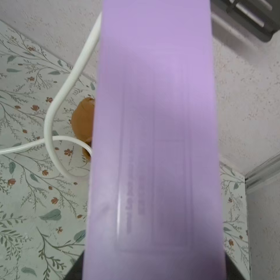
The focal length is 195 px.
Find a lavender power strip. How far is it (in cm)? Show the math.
Position in the image: (158, 122)
Edges: (92, 145), (217, 145)
Apparent span = 217 - 92 = 125 px
Physical span ≈ 5.2 cm
Distance from the camera = focal length * physical span / apparent span = 195 * 5.2 / 125 = 8.1 cm
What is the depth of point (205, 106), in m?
0.087
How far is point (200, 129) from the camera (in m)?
0.085
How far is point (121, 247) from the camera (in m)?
0.072
